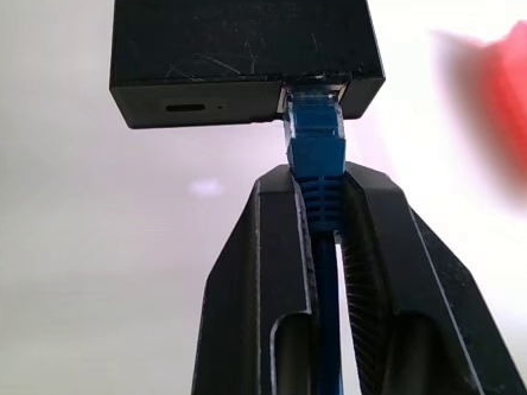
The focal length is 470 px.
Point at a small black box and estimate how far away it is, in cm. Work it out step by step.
Position in the image: (240, 20)
Edge pixels: (113, 30), (371, 24)
Size in the image = √((371 - 113)² + (30 - 24)²) = 258 px
True size ≈ 5.4 cm
Depth = focal length × true size / size in the image = 470 × 5.4 / 258 = 9.8 cm
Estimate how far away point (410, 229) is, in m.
0.07
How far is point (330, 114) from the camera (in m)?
0.09
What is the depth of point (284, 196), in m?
0.08
